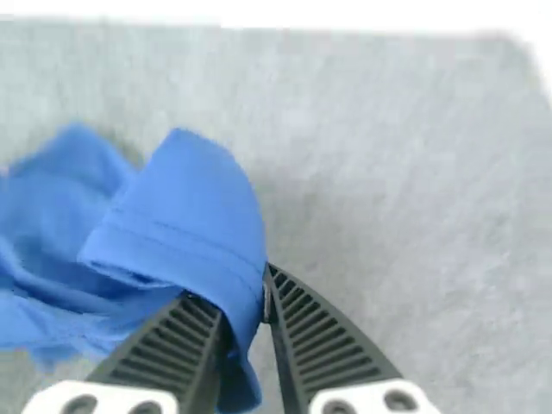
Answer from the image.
Please tell me the depth of the spot at <406, 176> as seen from the camera. [centimetres] Format: JSON

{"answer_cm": 38.8}

Please tell me the depth of the spot at <533, 12> as seen from the camera. [centimetres] Format: JSON

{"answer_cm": 48.9}

Please tell me the depth of the spot at <325, 207> as seen from the camera. [centimetres] Format: JSON

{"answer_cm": 35.2}

